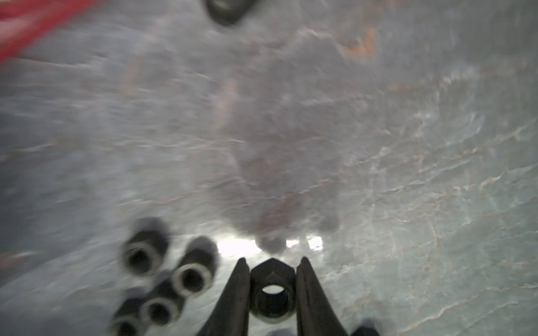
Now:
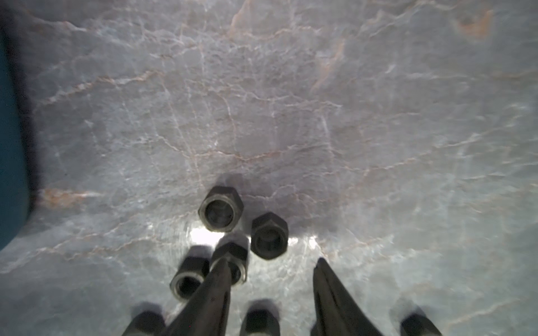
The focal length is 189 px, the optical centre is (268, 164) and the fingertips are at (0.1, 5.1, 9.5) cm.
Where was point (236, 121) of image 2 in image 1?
[147, 169]
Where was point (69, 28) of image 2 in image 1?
out of view
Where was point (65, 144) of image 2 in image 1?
out of view
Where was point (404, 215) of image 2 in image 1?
[330, 234]
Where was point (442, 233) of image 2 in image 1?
[372, 246]
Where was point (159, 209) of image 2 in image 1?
[93, 258]
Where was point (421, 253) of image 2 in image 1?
[355, 268]
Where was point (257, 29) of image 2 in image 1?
[148, 83]
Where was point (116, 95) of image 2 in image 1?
[30, 162]
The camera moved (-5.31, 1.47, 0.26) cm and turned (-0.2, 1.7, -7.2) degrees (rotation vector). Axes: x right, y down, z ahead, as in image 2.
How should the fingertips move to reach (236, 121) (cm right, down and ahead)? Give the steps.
Same point in image 1: (147, 169)
Lens distortion: small
Without the rotation = (147, 169) rotated by (0.2, -1.7, 7.2) degrees = (139, 153)
Parallax in x = 139 - 236 = -97 px
Pixels from centre = 139 - 268 = -129 px
Depth = (focal length · move right - pixels from centre · move ahead) / parallax = (189 · (-5.31) - (-129) · 0.26) / (-97) = (-1003.59 - (-33.54)) / (-97) = -970.05 / (-97) = 10.0 cm
Right of the camera ≈ -1.7 cm
Down from the camera ≈ -2.1 cm
From the fingertips = (right, down, depth) - fingertips = (-1.7, -2.1, 10.0) - (0.1, 5.1, 9.5) = (-1.8, -7.2, 0.5) cm
Would closing now pinch that exact spot? no
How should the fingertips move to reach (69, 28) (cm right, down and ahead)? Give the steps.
Same point in image 1: out of view, so can't triangulate
Estimated depth ≈ 8.8 cm
Right of the camera ≈ -9.4 cm
Down from the camera ≈ -5.9 cm
From the fingertips = (right, down, depth) - fingertips = (-9.4, -5.9, 8.8) - (0.1, 5.1, 9.5) = (-9.5, -11.0, -0.7) cm
Would closing now pinch that exact spot? no
